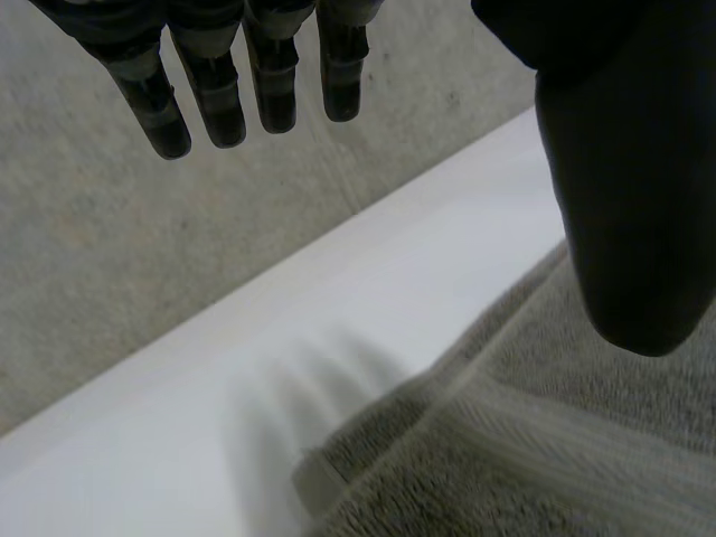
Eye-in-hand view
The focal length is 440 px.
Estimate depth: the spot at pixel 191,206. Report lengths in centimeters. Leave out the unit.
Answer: 52.2
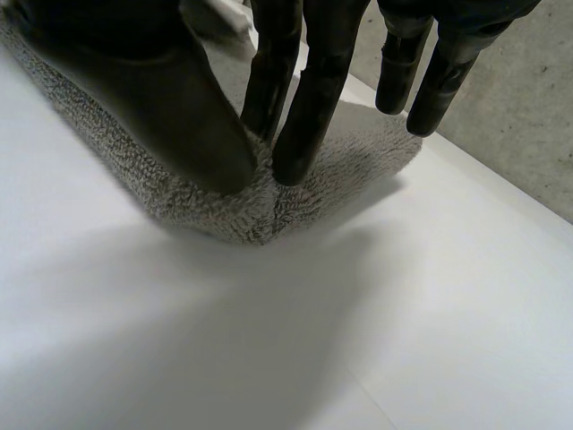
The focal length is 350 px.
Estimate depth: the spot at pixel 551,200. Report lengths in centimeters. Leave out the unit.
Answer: 51.9
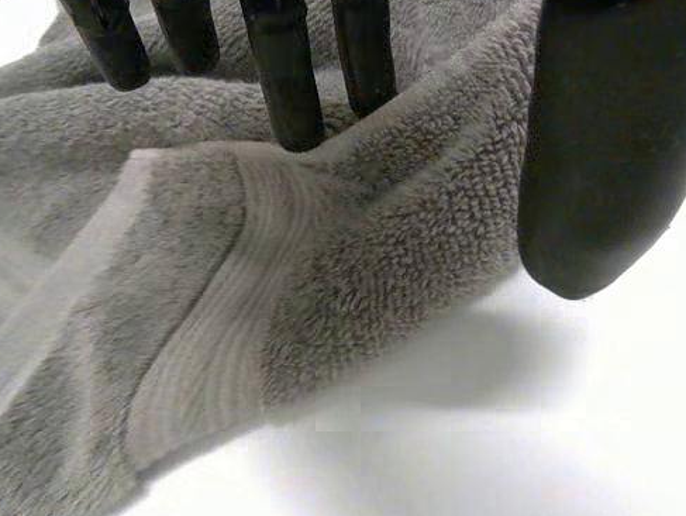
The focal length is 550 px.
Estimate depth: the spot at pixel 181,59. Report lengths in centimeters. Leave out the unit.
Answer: 16.8
